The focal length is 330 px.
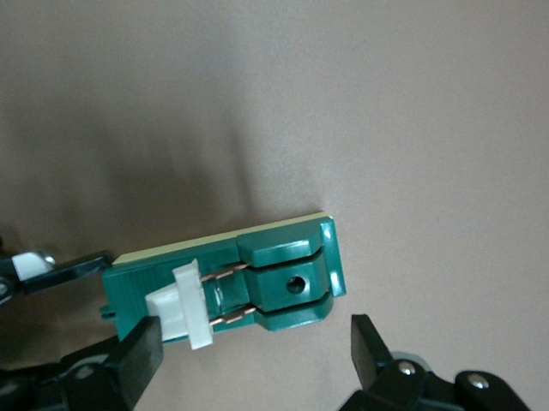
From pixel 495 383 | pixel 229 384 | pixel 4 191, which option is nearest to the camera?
pixel 495 383

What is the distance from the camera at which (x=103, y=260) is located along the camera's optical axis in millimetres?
167

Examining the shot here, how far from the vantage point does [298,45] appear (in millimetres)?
186

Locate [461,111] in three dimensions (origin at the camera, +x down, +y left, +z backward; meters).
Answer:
(-0.058, -0.113, -0.200)

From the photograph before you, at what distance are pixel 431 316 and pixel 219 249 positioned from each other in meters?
0.146

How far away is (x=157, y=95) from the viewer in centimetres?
18.1

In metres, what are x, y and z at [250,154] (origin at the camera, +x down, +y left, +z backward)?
(-0.030, 0.015, -0.189)

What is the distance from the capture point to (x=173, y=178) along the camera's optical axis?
0.611ft

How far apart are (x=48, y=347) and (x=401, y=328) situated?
0.696ft

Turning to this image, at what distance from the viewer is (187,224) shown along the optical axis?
0.622 feet

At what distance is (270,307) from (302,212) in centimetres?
6.4

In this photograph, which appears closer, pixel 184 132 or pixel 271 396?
pixel 184 132

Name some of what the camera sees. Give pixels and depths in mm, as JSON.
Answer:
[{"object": "white handle", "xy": [180, 306], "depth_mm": 149}, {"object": "load switch", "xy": [223, 274], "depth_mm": 155}]

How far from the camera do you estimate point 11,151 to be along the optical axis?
176 mm

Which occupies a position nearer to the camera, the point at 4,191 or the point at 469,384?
the point at 469,384

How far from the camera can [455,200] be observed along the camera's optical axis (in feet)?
0.676

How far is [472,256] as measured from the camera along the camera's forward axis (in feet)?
0.693

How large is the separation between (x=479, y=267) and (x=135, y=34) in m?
0.247
